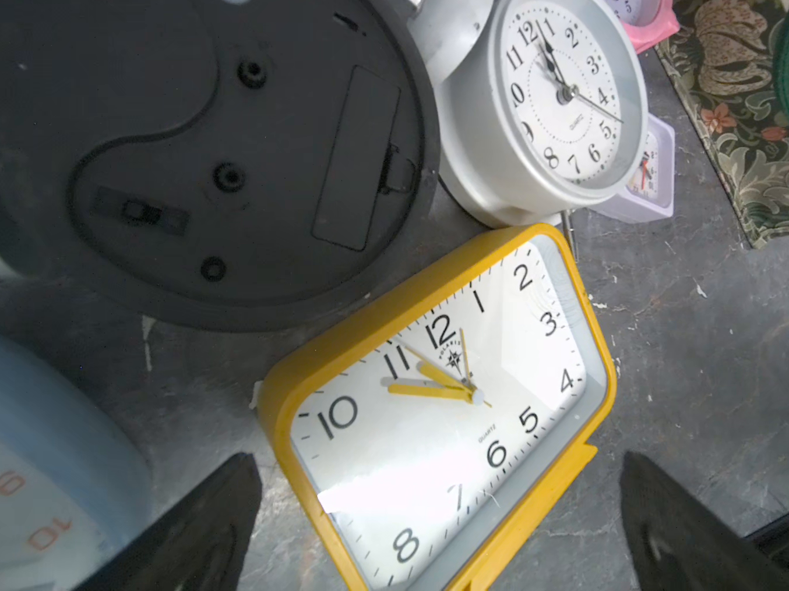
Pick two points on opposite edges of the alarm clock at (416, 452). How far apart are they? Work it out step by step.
Physical size: about 14.6 cm
Edge pixels: (309, 519), (603, 337)
Size in the image = sqrt((603 - 309)^2 + (519 - 337)^2) = 346 px
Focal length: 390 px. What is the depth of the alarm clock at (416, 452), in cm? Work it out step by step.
Distance = focal length * physical size / size in the image = 390 * 14.6 / 346 = 16.5 cm
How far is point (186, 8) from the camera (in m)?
0.10
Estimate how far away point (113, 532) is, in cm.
9.9
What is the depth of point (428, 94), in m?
0.14
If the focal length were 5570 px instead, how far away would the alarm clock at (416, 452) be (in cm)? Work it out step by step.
Distance = focal length * physical size / size in the image = 5570 * 14.6 / 346 = 235.0 cm
